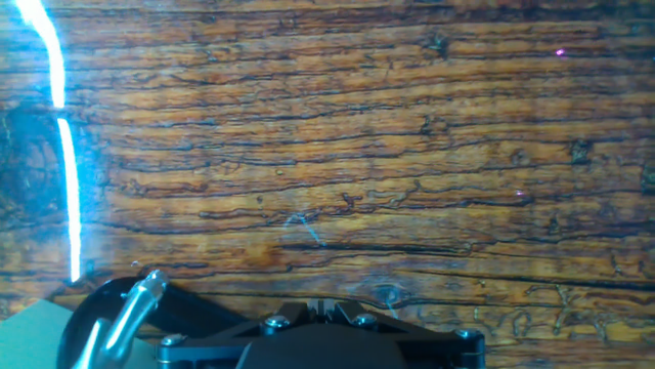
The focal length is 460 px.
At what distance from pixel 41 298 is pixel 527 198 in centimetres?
48.9

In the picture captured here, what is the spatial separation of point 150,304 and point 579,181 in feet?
1.334

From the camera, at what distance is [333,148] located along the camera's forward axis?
0.452m

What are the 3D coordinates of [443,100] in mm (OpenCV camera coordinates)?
(110, -77, 451)

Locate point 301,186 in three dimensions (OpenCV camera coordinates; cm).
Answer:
(-2.9, 0.6, 45.4)

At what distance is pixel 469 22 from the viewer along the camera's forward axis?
1.463 feet

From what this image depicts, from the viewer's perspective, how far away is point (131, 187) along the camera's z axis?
44.9 cm

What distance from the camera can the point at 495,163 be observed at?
1.502 feet

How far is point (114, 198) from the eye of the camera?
44.9 cm

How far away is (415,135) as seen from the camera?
45.3 centimetres

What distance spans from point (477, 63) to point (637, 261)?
0.259m

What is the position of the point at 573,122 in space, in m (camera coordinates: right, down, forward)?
(0.239, -0.057, 0.457)

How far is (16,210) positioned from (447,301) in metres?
0.431

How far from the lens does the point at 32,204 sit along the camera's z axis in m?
0.447

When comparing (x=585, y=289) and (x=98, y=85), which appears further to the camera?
(x=585, y=289)

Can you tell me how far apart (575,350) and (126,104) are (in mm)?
510

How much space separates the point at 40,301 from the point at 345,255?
29.9cm

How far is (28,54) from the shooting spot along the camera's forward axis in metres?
0.436

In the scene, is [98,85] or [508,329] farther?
[508,329]

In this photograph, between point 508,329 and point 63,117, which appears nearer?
point 63,117

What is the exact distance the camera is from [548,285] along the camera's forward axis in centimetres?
47.0
